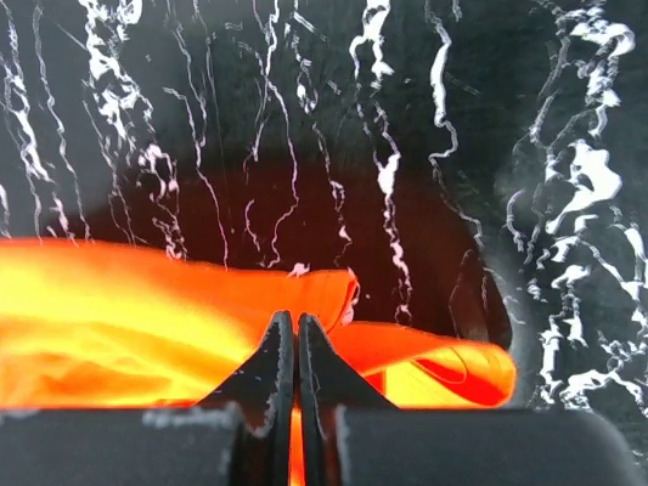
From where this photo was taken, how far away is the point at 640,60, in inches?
11.0 inches
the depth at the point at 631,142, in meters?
0.289 meters
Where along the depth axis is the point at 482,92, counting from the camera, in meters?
0.306 meters
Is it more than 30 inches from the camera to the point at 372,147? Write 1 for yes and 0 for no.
0
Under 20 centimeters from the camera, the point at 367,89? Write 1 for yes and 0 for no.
0
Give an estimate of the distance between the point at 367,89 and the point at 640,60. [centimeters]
15.6 centimeters
